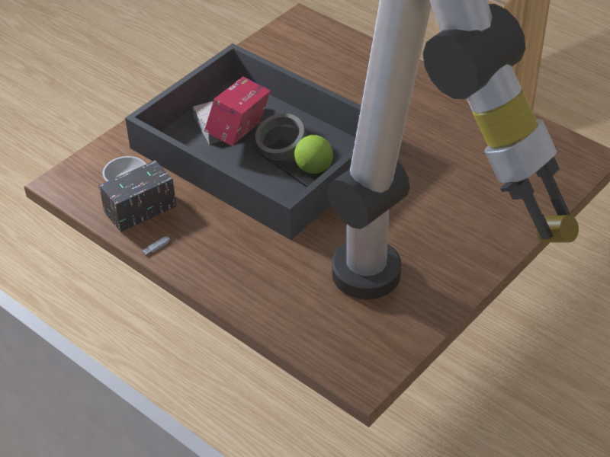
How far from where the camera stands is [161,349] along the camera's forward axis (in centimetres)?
290.0

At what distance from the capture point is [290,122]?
7.099ft

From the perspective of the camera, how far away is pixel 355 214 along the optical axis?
1774 millimetres

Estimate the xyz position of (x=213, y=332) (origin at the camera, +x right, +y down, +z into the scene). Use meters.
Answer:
(-0.236, 0.267, 2.938)

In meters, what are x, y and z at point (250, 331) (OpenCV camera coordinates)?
(-0.088, 0.167, 1.855)

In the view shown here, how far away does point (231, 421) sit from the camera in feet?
8.986

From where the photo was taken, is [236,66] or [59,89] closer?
[236,66]

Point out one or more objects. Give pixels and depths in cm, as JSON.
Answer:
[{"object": "USB stick", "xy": [156, 245], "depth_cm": 198.8}]

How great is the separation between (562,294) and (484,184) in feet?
3.318

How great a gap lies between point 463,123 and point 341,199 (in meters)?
0.529

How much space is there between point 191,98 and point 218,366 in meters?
0.857

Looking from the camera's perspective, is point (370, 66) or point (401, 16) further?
point (370, 66)

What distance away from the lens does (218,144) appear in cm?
218.5

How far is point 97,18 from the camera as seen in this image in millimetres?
3957

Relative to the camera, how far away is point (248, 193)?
2.003 m

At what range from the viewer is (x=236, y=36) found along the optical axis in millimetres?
3865

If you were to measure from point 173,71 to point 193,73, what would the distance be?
153.4cm

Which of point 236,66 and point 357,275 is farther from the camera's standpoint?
point 236,66
